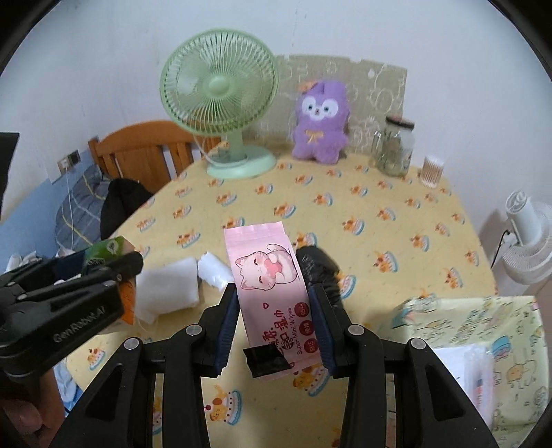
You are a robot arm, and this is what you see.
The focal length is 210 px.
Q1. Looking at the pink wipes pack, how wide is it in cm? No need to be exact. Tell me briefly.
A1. My estimate is 4 centimetres.

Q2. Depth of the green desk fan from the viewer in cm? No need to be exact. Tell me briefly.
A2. Roughly 27 centimetres.

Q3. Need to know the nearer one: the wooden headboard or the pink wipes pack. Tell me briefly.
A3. The nearer one is the pink wipes pack.

